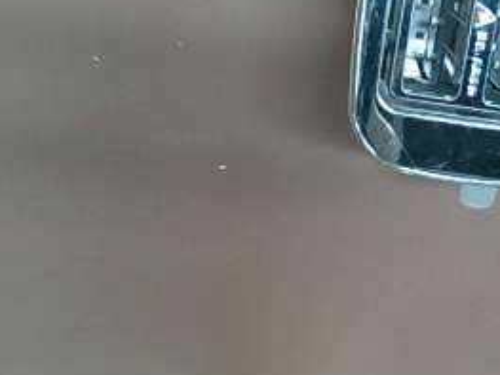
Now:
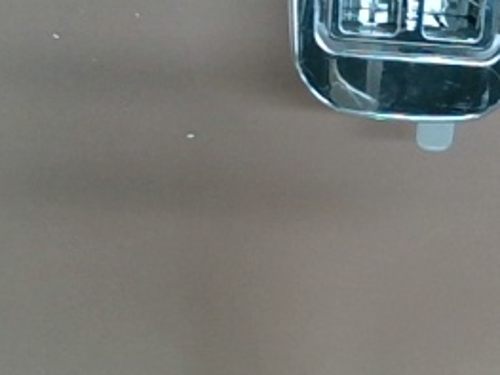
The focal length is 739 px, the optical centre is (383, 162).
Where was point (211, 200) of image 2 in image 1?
[237, 232]
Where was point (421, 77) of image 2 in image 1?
[476, 141]
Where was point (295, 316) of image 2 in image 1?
[310, 352]
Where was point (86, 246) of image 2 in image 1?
[106, 268]
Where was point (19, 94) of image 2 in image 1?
[54, 112]
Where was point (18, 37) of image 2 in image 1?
[57, 55]
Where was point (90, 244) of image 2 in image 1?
[110, 266]
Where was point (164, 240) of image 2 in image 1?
[186, 268]
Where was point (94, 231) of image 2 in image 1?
[115, 253]
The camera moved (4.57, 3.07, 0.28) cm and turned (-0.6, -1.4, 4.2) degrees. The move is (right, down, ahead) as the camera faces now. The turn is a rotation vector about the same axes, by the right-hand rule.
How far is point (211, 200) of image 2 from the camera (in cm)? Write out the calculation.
Same point in image 1: (237, 232)
Lens distortion: small
Without the rotation = (237, 232) rotated by (0.6, 1.4, -4.2) degrees = (261, 234)
Disparity in x = 261 - 211 = 50 px
Pixels from centre = 261 - 383 = -122 px
Depth = (focal length * move right - pixels from centre * move ahead) / disparity = (739 * 4.57 - (-122) * 0.28) / 50 = (3377.23 - (-34.16)) / 50 = 3411.39 / 50 = 68.2 cm
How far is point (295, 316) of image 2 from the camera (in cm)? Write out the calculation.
Same point in image 1: (310, 352)
Lens distortion: small
Without the rotation = (310, 352) rotated by (0.6, 1.4, -4.2) degrees = (342, 348)
Disparity in x = 342 - 295 = 47 px
Pixels from centre = 342 - 383 = -41 px
Depth = (focal length * move right - pixels from centre * move ahead) / disparity = (739 * 4.57 - (-41) * 0.28) / 47 = (3377.23 - (-11.48)) / 47 = 3388.71 / 47 = 72.1 cm
